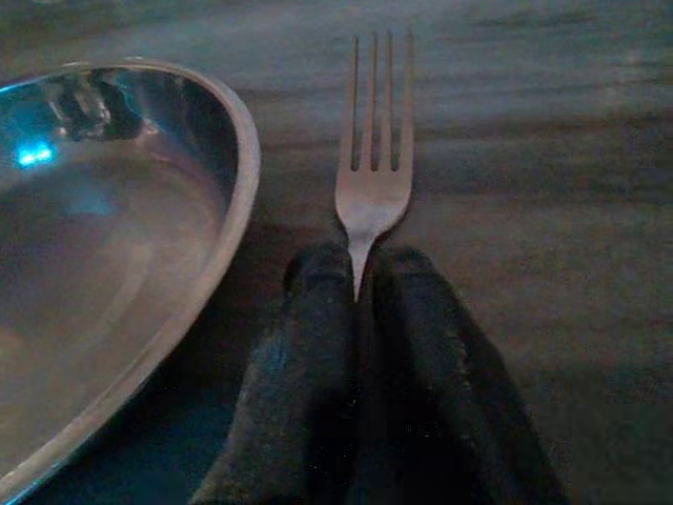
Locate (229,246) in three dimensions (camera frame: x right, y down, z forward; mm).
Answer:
(-20, 0, 79)

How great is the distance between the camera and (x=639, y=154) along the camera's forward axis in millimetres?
115

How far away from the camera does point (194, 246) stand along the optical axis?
0.12 m

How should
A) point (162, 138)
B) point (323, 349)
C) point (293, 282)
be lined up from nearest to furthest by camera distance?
point (323, 349), point (293, 282), point (162, 138)

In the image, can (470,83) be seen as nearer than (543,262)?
No

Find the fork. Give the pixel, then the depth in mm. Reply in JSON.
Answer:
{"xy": [374, 180], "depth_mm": 123}

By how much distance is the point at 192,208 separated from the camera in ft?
0.42

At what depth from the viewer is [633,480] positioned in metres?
0.07

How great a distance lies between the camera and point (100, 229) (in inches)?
5.11

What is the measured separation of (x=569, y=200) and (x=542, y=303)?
3.4cm

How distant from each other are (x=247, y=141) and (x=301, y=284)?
0.04 m

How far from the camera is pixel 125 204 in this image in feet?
0.44

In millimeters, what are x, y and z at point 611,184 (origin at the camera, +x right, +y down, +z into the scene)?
(71, -16, 110)

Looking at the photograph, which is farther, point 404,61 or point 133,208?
point 404,61

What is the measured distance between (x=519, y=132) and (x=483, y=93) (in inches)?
0.89

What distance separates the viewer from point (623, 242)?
0.326 feet

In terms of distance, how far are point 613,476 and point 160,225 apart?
4.74 inches

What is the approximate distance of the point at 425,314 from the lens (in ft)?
0.24
